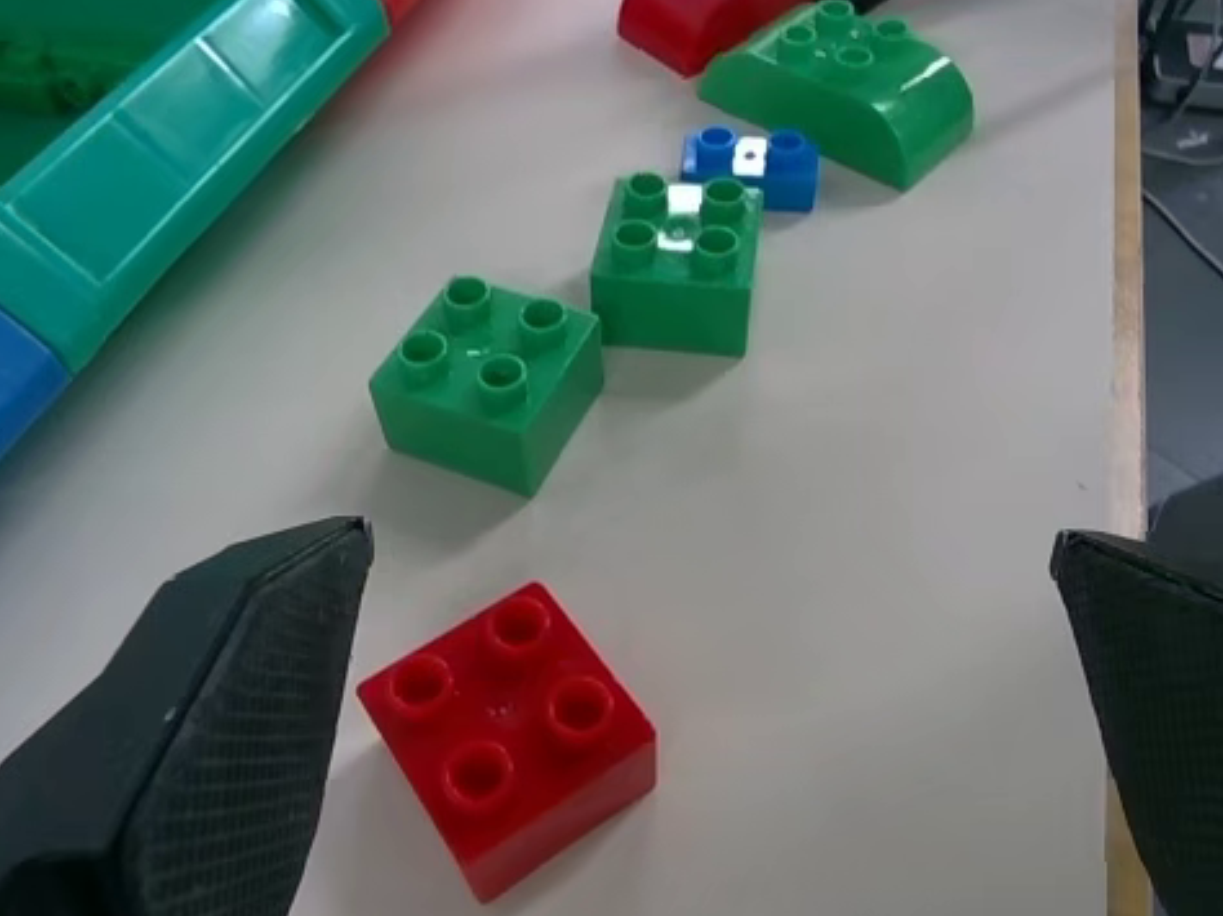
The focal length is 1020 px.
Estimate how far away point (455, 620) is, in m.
0.18
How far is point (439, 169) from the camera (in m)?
0.26
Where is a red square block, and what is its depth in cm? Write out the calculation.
Pixel: (509, 734)
Edge pixels: (455, 629), (579, 837)
Size in the image = sqrt((579 - 455)^2 + (837 - 629)^2) = 242 px
Physical size ≈ 3.6 cm
Distance from the camera = focal length * physical size / size in the image = 1020 * 3.6 / 242 = 15.2 cm
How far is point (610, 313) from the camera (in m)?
0.21
